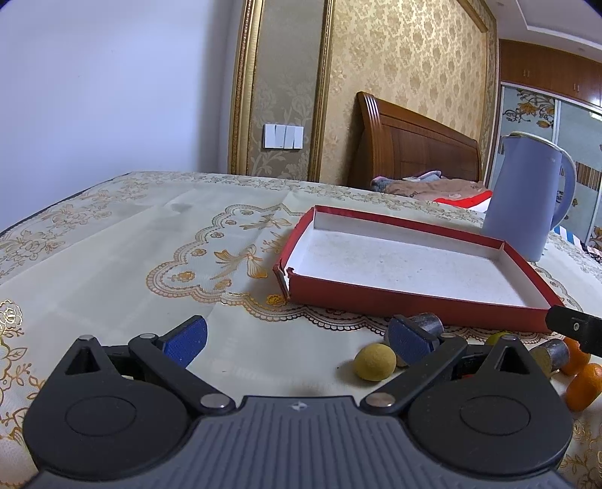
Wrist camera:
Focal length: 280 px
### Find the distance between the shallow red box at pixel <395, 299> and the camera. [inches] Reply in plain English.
It's roughly 8.6 in from the lens.

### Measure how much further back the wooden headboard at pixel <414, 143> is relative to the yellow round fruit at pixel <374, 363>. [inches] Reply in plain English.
That's about 49.9 in.

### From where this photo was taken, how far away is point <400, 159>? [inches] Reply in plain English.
Approximately 53.7 in.

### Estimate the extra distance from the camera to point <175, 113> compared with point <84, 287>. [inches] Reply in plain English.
Just about 22.9 in.

